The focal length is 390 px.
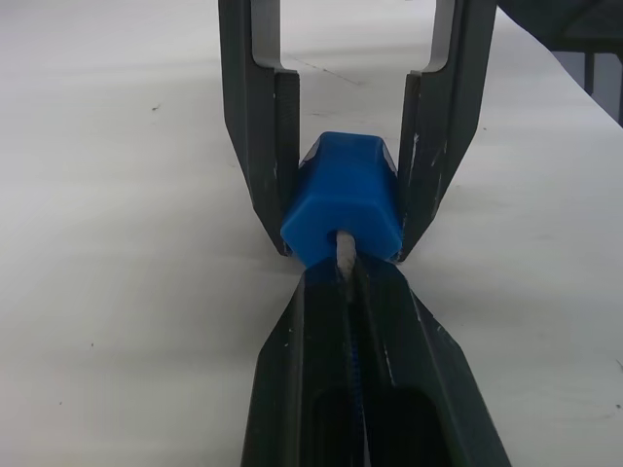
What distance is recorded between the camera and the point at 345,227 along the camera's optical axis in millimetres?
86

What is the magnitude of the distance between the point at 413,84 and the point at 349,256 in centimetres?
3.9

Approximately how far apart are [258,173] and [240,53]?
0.025 meters

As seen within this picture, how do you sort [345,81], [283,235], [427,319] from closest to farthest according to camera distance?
[427,319] → [283,235] → [345,81]

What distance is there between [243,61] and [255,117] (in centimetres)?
1.1

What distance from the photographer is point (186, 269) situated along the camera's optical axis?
10.6cm

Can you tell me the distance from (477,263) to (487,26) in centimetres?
5.7

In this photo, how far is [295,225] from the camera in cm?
9.0

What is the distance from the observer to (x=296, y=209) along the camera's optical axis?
90mm

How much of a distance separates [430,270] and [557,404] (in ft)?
0.131

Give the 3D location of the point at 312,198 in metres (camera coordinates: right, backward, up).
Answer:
(0.000, -0.084, 0.007)

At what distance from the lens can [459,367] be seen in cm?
6.3

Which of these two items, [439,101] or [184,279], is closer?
[439,101]

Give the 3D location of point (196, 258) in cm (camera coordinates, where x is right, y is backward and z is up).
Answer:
(-3.3, -10.8, -0.8)

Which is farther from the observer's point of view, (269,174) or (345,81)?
(345,81)

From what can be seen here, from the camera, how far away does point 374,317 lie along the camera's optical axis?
2.64 inches

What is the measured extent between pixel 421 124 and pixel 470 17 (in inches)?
0.80

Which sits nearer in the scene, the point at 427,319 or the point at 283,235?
the point at 427,319

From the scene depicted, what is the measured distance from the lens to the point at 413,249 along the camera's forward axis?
10.6cm

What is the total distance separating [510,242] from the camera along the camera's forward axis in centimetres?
10.3

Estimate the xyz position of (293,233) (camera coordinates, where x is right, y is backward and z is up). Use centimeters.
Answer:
(-0.4, -9.1, -0.1)

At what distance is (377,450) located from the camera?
60 mm

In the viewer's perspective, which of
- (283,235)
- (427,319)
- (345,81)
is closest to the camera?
(427,319)
